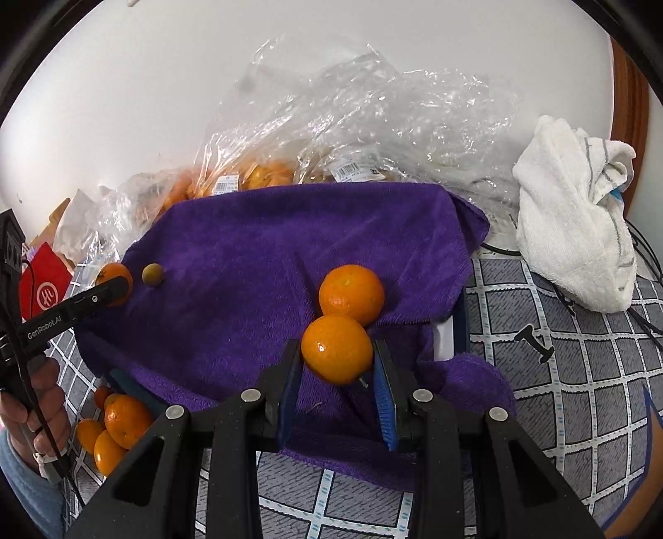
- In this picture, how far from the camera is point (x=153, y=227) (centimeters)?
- It's 25.3 centimeters away.
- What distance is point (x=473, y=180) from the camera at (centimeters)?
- Roughly 24.3 centimeters from the viewpoint.
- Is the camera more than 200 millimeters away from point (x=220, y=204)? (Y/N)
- Y
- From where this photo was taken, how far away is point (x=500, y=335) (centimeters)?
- Close to 13.6 centimeters.
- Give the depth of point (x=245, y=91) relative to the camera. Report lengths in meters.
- Depth: 0.266 meters.
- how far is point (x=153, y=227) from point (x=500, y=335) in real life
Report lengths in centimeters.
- About 36.7 centimeters, straight-line.
